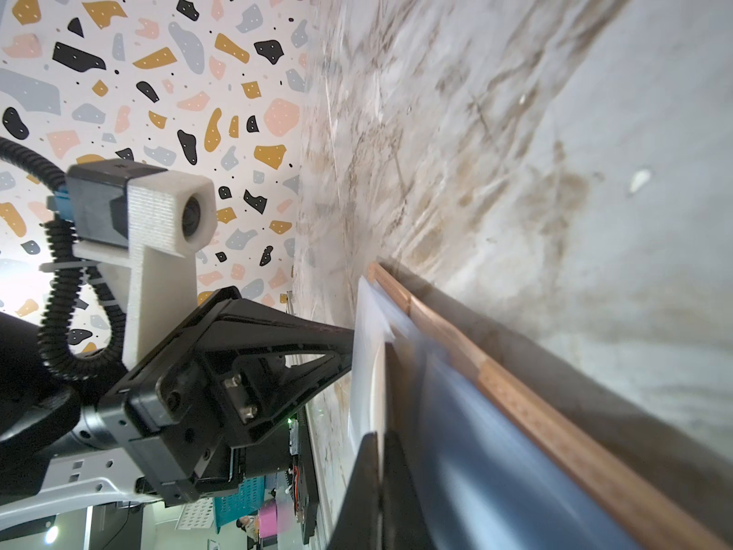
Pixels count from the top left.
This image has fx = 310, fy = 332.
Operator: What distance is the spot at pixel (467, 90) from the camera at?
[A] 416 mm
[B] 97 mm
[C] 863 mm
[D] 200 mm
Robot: B
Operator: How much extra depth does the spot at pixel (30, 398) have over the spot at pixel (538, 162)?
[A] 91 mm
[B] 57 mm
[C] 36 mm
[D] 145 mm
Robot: A
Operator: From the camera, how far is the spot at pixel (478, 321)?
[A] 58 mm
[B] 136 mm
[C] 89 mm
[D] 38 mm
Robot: C
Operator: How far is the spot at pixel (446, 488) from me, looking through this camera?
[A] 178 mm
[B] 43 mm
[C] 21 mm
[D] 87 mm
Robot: D
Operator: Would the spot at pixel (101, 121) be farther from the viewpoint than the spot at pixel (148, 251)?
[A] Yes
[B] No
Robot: A
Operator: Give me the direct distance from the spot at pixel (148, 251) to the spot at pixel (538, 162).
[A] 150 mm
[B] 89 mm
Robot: A
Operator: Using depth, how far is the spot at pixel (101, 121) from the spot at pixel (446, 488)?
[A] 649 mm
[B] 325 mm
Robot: A
